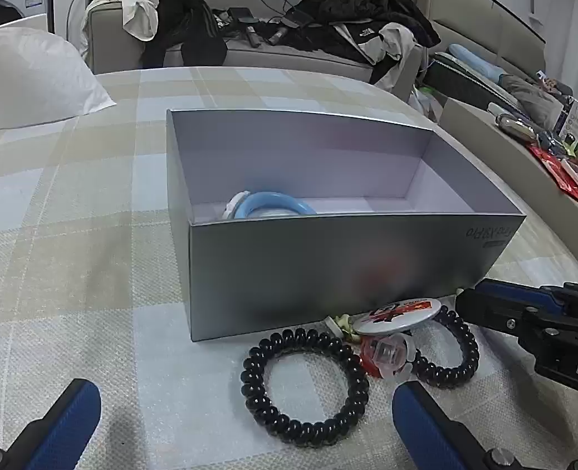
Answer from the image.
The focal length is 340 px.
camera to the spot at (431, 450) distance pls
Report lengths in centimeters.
roughly 7.4 cm
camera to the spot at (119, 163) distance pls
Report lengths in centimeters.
roughly 23.0 cm
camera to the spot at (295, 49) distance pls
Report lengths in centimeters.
roughly 121.4 cm
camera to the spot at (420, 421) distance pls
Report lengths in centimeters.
roughly 8.4 cm
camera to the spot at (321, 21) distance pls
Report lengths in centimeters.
roughly 129.4 cm
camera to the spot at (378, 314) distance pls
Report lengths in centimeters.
roughly 15.1 cm
